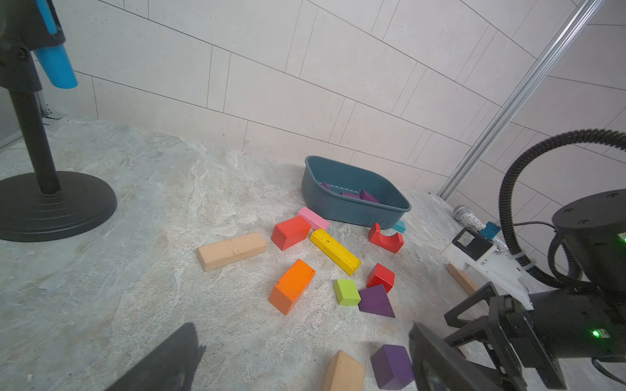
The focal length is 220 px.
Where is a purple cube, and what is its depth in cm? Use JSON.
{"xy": [393, 366], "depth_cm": 23.8}
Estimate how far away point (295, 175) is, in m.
0.595
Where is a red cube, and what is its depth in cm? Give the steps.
Location: (380, 277)
Edges: (369, 274), (394, 281)
Apparent size = √((394 - 369)² + (281 - 274)²) = 26 px
Real size ≈ 4.1 cm
Depth = focal length · real size / apparent size = 220 · 4.1 / 26 = 34.7 cm
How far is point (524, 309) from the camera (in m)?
0.232
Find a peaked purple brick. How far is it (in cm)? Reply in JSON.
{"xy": [374, 301], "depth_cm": 31.9}
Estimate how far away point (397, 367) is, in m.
0.239
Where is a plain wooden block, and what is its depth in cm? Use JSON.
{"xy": [344, 372], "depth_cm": 21.9}
